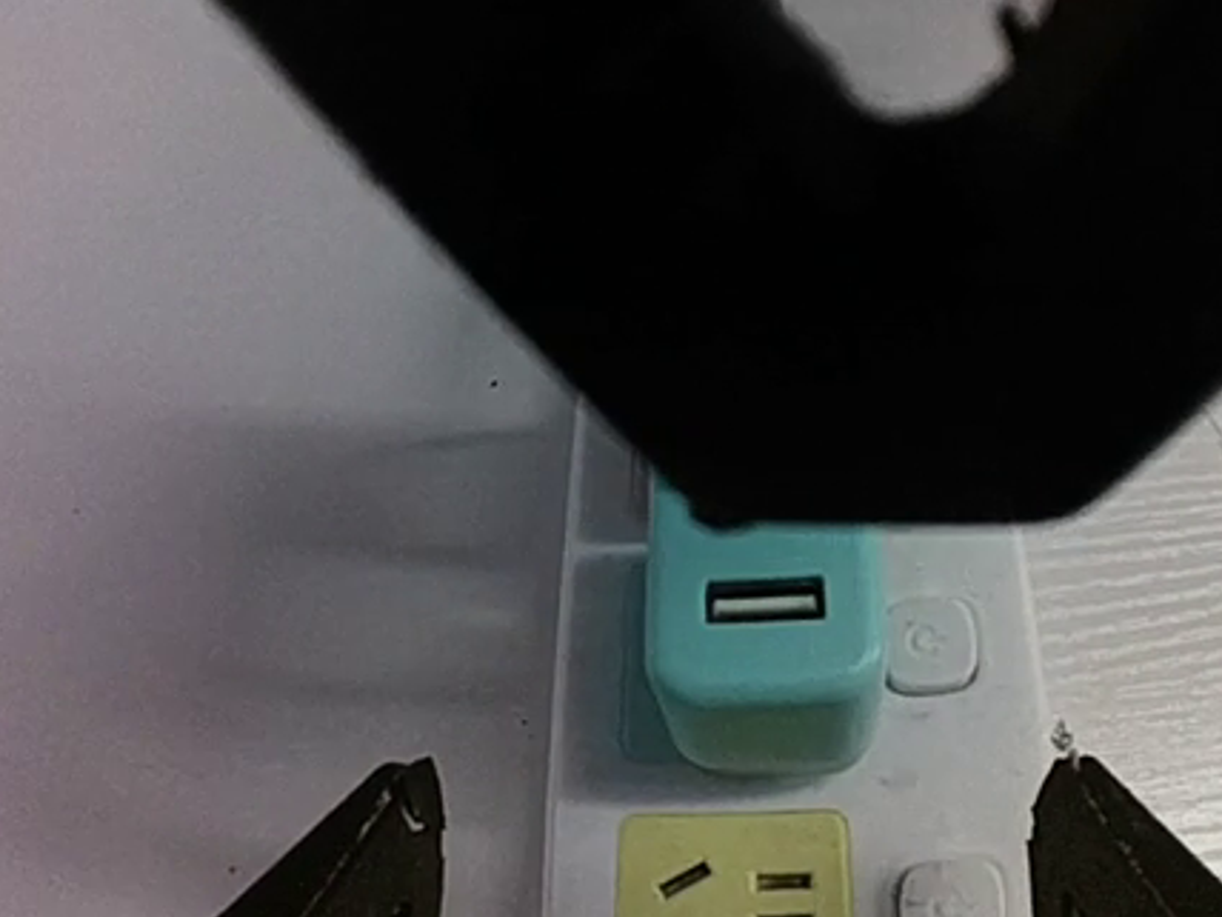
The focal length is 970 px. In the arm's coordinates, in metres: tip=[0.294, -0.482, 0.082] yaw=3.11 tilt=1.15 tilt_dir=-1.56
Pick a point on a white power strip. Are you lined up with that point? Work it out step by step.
White power strip: pixel (935, 804)
Going straight down, the gripper lands at: (763, 872)
Gap right in the image ~ 0.025 m
Gap up in the image ~ 0.009 m
Image right, in the arm's axes = (cos(yaw), sin(yaw)) = (cos(3.11), sin(3.11)) = (-1.000, 0.032)
Image up, in the arm's axes = (-sin(yaw), cos(yaw)) = (-0.032, -1.000)
Move = gap right * image right + gap up * image up = 0.025 * (-1.000, 0.032) + 0.009 * (-0.032, -1.000) = (-0.025, -0.008) m
Target = tip + move = (0.294, -0.482) + (-0.025, -0.008) = (0.269, -0.490) m
Length of the move = sqrt((-0.025)**2 + (-0.008)**2) = 0.026 m
Lined up (within 0.02 m)? 0.026 >= 0.02, so no
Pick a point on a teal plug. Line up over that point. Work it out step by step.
Teal plug: pixel (763, 618)
Going straight down, the gripper lands at: (763, 872)
Gap right in the image ~ 0.003 m
Gap up in the image ~ 0.019 m
Image right, in the arm's axes = (cos(yaw), sin(yaw)) = (cos(3.11), sin(3.11)) = (-1.000, 0.032)
Image up, in the arm's axes = (-sin(yaw), cos(yaw)) = (-0.032, -1.000)
Move = gap right * image right + gap up * image up = 0.003 * (-1.000, 0.032) + 0.019 * (-0.032, -1.000) = (-0.004, -0.019) m
Target = tip + move = (0.294, -0.482) + (-0.004, -0.019) = (0.290, -0.501) m
Length of the move = sqrt((-0.004)**2 + (-0.019)**2) = 0.019 m
Lined up already (within 0.02 m)? 0.019 < 0.02, so yes
